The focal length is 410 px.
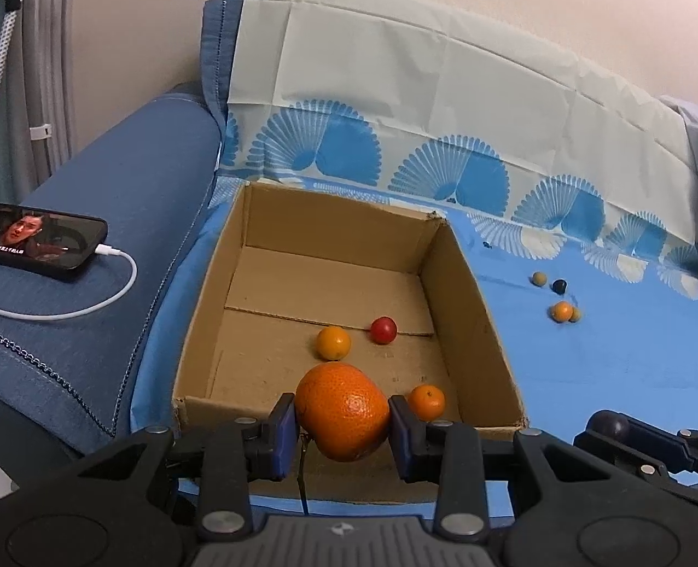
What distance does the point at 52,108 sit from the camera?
28.60 inches

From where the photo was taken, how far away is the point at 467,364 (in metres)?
0.423

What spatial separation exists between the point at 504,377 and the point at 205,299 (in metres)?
0.281

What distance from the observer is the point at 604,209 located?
0.866 meters

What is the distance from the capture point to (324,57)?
68.2 centimetres

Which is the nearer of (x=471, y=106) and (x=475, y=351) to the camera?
(x=475, y=351)

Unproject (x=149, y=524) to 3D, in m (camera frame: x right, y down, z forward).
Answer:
(-0.033, 0.040, 0.053)

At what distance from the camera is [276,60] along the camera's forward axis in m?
0.673

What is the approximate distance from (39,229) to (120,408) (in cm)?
18.4

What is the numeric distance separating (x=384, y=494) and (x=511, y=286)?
18.58 inches

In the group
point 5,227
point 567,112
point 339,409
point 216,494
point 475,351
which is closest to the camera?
point 216,494

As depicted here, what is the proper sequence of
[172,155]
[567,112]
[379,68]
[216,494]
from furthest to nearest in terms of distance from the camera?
1. [567,112]
2. [379,68]
3. [172,155]
4. [216,494]

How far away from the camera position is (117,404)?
317mm

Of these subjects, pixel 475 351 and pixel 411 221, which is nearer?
pixel 475 351

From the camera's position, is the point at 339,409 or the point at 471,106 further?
the point at 471,106

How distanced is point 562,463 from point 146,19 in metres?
1.082

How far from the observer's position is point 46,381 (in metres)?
0.224

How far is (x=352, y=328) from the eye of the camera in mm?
493

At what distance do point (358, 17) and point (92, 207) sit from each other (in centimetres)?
58.9

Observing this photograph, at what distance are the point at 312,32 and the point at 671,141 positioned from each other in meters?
0.954

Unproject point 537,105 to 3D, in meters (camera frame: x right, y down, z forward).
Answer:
(0.408, -0.390, 0.755)

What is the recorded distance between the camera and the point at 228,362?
0.409m

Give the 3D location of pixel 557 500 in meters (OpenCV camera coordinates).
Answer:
(0.039, 0.039, 0.060)
